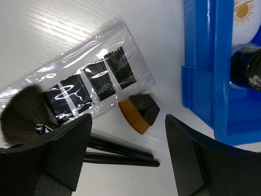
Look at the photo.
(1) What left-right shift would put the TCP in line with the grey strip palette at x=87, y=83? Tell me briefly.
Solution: Should be 4.9 cm to the left.
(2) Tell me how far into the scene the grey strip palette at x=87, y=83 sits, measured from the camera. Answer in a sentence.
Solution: It's about 18.7 cm away.
